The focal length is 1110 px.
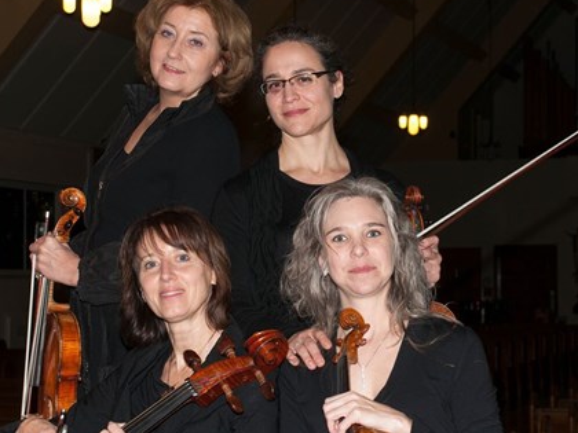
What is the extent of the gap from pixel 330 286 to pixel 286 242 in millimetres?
156

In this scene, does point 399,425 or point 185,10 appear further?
point 185,10

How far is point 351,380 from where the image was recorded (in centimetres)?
188

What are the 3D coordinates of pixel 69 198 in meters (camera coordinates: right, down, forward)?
(-0.42, -0.03, 2.12)

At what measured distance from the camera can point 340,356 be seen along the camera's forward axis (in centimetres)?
175

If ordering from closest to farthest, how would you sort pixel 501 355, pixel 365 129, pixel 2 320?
pixel 501 355 → pixel 2 320 → pixel 365 129

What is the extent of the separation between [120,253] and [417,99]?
1386 cm

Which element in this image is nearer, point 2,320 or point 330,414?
point 330,414

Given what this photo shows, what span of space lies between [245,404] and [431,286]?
0.45 m

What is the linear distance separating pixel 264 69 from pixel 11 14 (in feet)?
20.0

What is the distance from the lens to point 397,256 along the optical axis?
196cm

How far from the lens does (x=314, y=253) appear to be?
1.99 metres

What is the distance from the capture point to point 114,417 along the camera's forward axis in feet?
6.50

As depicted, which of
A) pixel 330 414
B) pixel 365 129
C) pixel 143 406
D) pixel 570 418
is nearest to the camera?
pixel 330 414

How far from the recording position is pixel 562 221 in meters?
15.3

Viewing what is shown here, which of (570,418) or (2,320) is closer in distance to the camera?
(570,418)

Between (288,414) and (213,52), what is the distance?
716 millimetres

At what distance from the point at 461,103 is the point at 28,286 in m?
7.96

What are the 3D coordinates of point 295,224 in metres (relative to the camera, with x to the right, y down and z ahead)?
(0.01, 0.02, 2.13)

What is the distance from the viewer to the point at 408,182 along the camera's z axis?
1540cm

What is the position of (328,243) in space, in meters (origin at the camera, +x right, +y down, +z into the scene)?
(0.07, 0.05, 1.93)

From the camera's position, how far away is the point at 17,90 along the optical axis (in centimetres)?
913

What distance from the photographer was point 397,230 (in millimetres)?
1972
